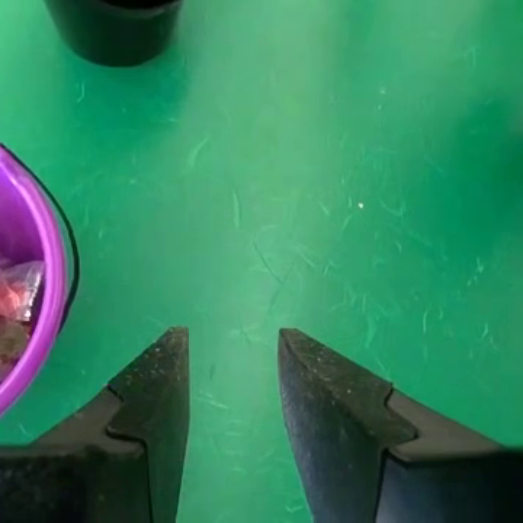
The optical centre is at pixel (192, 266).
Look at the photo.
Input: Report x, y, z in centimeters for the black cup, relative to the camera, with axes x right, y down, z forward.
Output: (-5.7, -17.6, 35.2)
